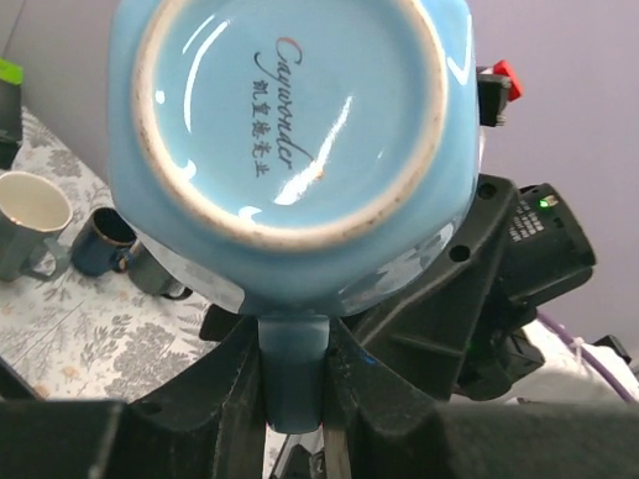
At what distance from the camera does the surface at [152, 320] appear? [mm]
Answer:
660mm
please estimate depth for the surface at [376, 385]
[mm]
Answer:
85mm
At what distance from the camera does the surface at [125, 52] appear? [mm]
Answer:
70mm
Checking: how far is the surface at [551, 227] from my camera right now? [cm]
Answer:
27.2cm
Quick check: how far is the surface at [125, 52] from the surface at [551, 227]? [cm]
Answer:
25.6cm
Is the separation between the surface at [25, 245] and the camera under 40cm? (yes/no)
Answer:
No
